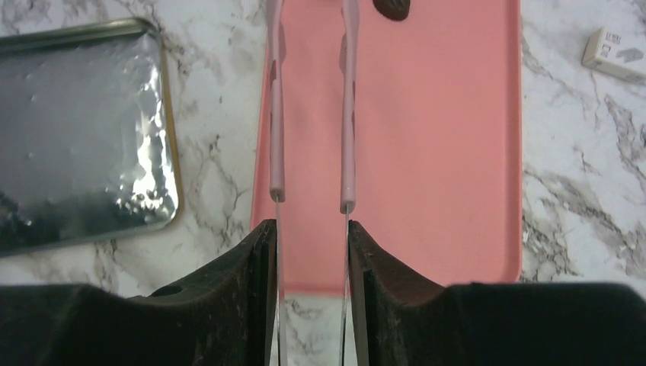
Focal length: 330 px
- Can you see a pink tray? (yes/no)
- yes
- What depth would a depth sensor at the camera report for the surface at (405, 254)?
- 275 millimeters
